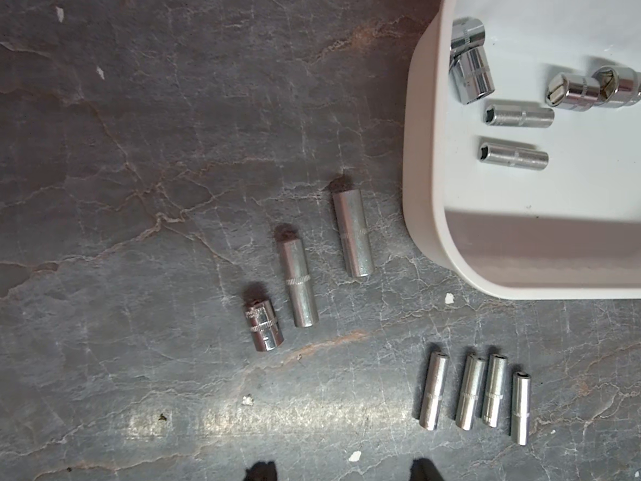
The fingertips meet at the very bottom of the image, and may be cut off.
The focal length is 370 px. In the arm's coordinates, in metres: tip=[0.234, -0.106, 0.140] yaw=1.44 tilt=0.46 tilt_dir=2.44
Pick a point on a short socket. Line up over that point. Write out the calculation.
Short socket: at (263, 324)
Where the gripper would land: (285, 341)
Error right in the image ≈ -0.013 m
Error up in the image ≈ 0.014 m
Image right, in the arm's axes = (cos(yaw), sin(yaw)) = (cos(1.44), sin(1.44)) = (0.130, 0.991)
Image up, in the arm's axes = (-sin(yaw), cos(yaw)) = (-0.991, 0.130)
Move = error right × image right + error up × image up = -0.013 × (0.130, 0.991) + 0.014 × (-0.991, 0.130) = (-0.016, -0.011) m
New position = tip + move = (0.234, -0.106) + (-0.016, -0.011) = (0.218, -0.117) m
Length of the move = √((-0.016)² + (-0.011)²) = 0.019 m
Lined up before moving (within 0.02 m)? 0.019 < 0.02, so yes
